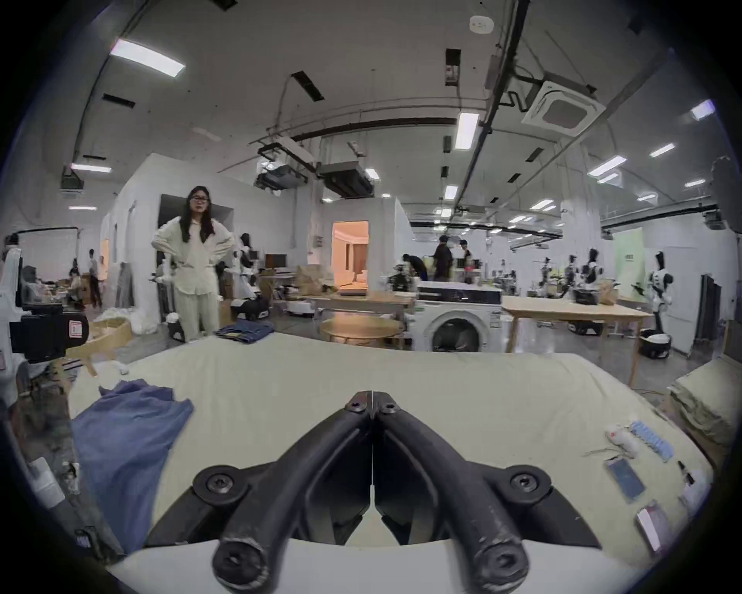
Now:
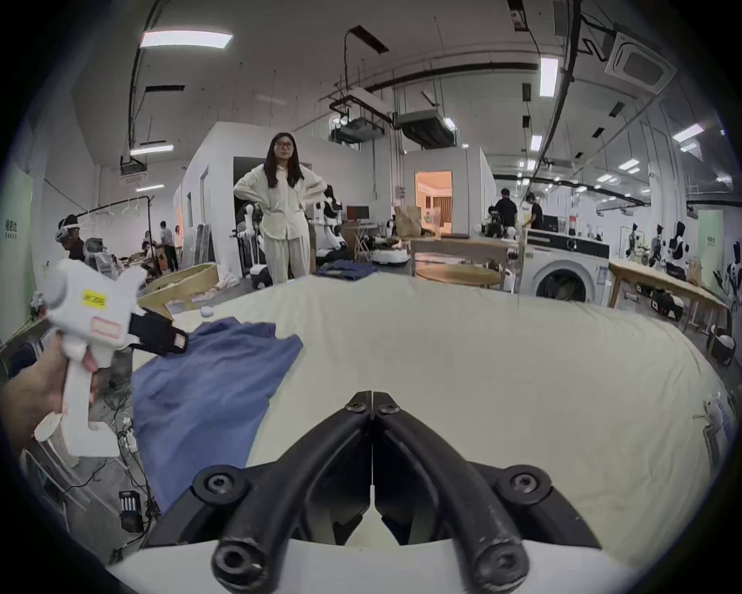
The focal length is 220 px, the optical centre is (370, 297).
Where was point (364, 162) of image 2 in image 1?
[285, 210]
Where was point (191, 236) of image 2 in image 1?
[114, 273]
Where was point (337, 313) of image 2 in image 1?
[225, 379]
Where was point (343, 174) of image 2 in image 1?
[264, 221]
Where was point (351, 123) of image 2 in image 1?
[276, 170]
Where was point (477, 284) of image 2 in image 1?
[374, 338]
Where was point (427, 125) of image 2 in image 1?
[347, 177]
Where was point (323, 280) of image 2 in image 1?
[222, 341]
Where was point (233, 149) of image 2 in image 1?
[162, 186]
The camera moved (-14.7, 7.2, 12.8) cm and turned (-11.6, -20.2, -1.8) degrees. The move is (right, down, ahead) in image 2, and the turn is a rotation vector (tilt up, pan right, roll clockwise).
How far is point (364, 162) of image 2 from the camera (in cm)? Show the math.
In image 1: (285, 210)
Lens distortion: too large to triangulate
Depth ≈ 570.4 cm
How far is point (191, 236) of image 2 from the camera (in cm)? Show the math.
In image 1: (114, 273)
Lens distortion: too large to triangulate
Depth ≈ 350.5 cm
